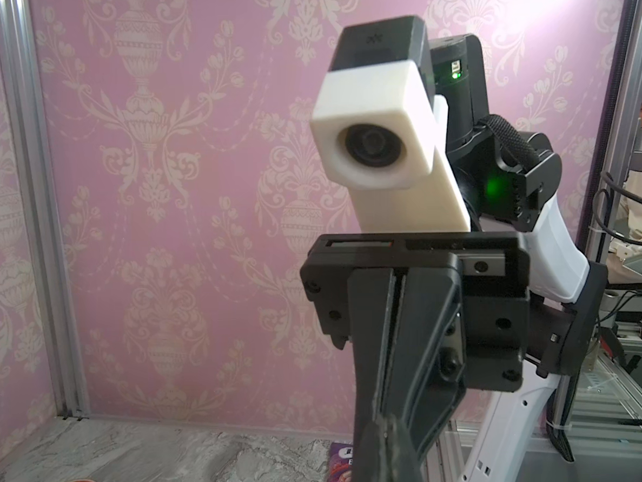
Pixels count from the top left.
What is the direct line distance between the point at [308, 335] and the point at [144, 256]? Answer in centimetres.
34.6 centimetres
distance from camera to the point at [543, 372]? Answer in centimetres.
37.9 centimetres
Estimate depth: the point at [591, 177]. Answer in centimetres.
56.3 centimetres
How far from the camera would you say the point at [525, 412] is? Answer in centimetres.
38.9 centimetres
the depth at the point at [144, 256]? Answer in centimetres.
78.2 centimetres
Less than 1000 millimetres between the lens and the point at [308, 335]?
yes
